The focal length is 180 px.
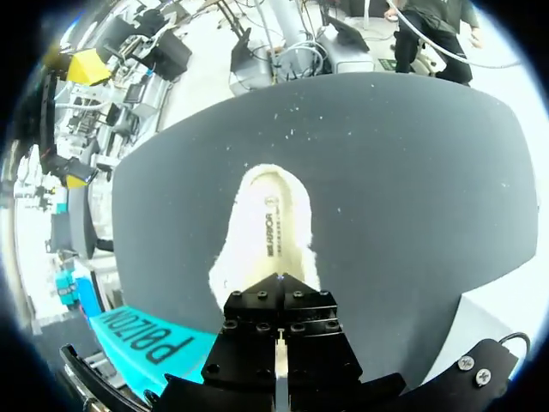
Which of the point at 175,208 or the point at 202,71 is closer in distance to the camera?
the point at 175,208

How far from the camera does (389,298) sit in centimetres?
18.6

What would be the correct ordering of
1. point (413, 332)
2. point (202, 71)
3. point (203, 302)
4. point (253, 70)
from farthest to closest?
point (202, 71), point (253, 70), point (203, 302), point (413, 332)

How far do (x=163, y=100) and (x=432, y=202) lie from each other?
210.2 centimetres

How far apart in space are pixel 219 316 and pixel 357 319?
0.213 meters

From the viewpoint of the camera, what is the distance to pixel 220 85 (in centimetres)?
117.1

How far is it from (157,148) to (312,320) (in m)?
0.405

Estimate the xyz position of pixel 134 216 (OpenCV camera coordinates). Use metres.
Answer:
(-0.339, 0.013, 0.321)

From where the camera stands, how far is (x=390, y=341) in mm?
178

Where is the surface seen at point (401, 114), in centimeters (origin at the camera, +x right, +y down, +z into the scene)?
(17.0, -13.5, 18.5)

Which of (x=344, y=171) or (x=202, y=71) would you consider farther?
(x=202, y=71)

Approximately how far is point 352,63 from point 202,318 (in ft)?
3.682

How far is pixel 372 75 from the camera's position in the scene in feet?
0.640

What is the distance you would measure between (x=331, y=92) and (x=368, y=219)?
183 millimetres

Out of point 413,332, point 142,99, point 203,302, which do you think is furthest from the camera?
point 142,99

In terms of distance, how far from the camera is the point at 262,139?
9.31 inches

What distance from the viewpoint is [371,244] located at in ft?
0.645

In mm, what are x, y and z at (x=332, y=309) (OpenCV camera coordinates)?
(24, 45, 72)

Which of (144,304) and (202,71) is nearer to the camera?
(144,304)

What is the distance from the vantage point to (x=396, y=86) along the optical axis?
7.27 inches

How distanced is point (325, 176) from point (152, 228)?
1.088ft

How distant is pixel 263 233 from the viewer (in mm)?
193

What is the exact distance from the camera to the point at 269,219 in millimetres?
194
